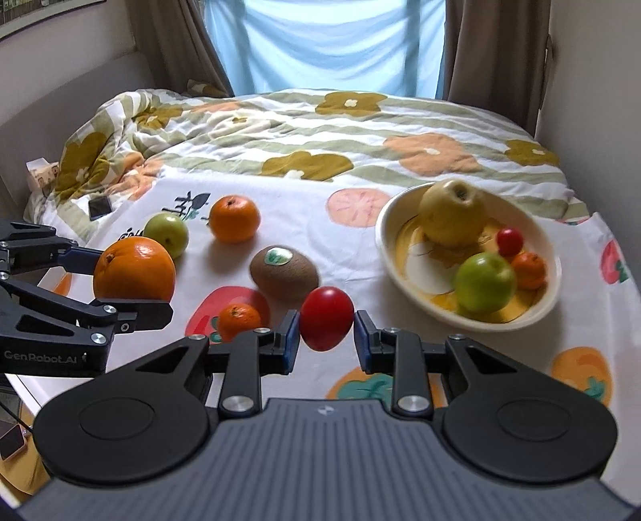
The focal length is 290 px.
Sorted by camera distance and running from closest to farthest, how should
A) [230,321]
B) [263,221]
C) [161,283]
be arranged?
[161,283], [230,321], [263,221]

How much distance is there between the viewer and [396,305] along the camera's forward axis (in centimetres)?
25.5

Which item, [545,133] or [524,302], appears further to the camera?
[545,133]

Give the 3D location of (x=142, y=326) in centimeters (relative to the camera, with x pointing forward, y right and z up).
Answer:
(13.0, -9.4, -4.2)

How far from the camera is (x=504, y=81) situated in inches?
42.05

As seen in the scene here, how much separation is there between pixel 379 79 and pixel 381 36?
245mm

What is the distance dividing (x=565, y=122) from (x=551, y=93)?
183 mm

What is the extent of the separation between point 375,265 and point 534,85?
137.3 cm

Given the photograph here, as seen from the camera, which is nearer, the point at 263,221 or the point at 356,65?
the point at 263,221

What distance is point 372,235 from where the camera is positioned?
0.320 meters

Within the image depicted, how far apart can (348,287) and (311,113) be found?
3.221 feet

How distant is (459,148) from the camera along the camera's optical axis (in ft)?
2.729

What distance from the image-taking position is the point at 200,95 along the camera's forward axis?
4.754 feet

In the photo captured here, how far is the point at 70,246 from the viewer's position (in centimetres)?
14.2

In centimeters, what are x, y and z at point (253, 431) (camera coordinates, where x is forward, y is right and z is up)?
(4.8, -1.4, -3.6)

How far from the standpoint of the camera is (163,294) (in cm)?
15.4

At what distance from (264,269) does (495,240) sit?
248 mm

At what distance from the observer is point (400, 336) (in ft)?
0.303

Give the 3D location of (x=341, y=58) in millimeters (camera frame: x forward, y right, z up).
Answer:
(1336, 90, 979)

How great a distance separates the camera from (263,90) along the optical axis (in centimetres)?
152.9

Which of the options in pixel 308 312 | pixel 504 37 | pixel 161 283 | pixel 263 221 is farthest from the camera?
pixel 504 37

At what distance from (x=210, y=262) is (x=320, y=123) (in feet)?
2.750

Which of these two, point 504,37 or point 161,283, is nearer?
point 161,283
